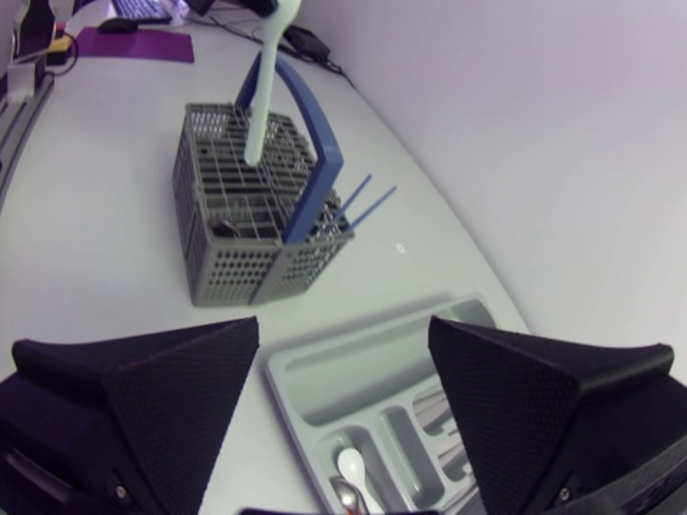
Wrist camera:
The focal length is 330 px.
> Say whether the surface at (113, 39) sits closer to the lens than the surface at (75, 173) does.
no
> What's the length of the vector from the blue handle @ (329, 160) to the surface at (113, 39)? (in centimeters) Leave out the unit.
82.7
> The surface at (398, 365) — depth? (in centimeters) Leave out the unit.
40.1
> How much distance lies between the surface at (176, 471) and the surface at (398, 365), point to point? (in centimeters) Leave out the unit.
37.3
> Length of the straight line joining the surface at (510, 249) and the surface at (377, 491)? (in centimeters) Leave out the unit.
57.9
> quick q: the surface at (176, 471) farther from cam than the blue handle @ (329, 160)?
no
